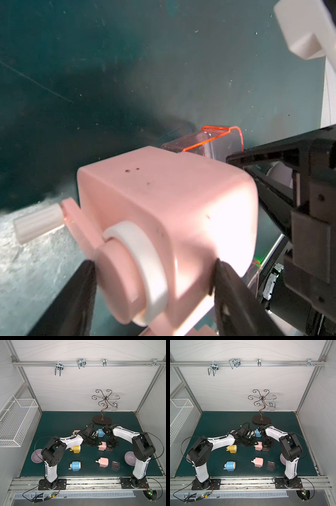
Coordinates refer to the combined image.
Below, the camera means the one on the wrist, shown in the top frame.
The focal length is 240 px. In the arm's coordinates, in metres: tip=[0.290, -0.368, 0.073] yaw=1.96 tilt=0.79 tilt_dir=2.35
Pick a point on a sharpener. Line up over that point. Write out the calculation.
Sharpener: pixel (169, 214)
Where the gripper would land: (155, 276)
Gap right in the image ≈ -0.001 m
Gap up in the image ≈ 0.029 m
Image right, in the arm's axes = (cos(yaw), sin(yaw)) = (cos(1.96), sin(1.96)) = (-0.379, 0.925)
Image up, in the arm's axes = (-sin(yaw), cos(yaw)) = (-0.925, -0.379)
Move = gap right × image right + gap up × image up = -0.001 × (-0.379, 0.925) + 0.029 × (-0.925, -0.379) = (-0.026, -0.012) m
Target = tip + move = (0.290, -0.368) + (-0.026, -0.012) = (0.264, -0.380) m
Distance to move = √((-0.026)² + (-0.012)²) = 0.029 m
Lined up before moving (within 0.02 m)? 0.029 ≥ 0.02, so no
